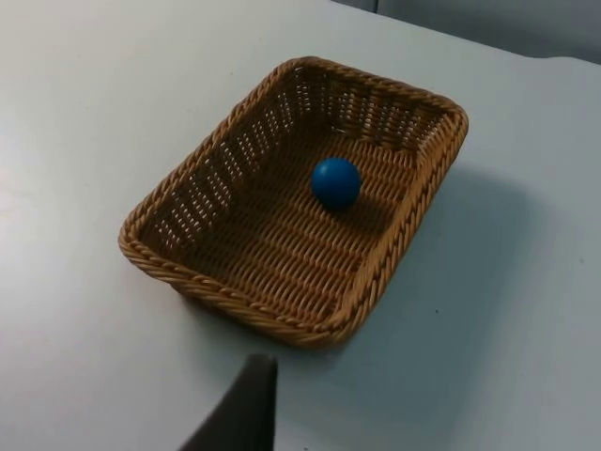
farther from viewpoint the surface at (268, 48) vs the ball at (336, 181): The surface at (268, 48).
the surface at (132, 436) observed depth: 40 cm.
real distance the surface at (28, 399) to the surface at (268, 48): 51 cm.
